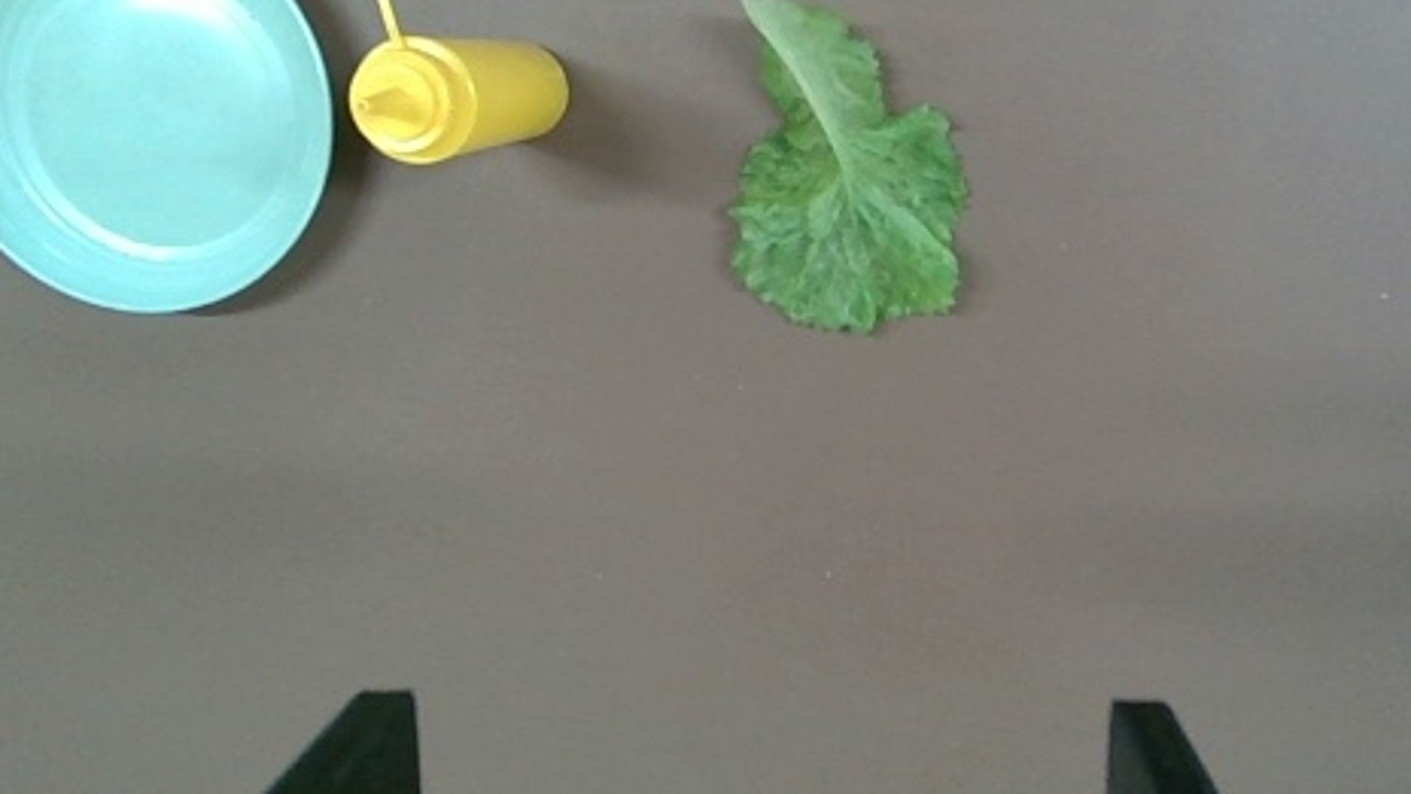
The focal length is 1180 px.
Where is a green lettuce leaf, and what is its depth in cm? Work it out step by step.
Location: (846, 168)
Endpoints: (841, 329), (858, 34)
Size in the image = sqrt((858 - 841)**2 + (329 - 34)**2) = 295 px
Physical size ~ 14.3 cm
Depth = focal length * physical size / size in the image = 1180 * 14.3 / 295 = 57.2 cm
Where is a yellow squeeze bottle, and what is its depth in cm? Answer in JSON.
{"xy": [466, 98], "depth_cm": 44.4}
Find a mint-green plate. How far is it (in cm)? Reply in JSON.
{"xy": [132, 98], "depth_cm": 58.0}
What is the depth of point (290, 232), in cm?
57.3
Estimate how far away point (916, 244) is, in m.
0.57
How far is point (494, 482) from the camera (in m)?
0.61
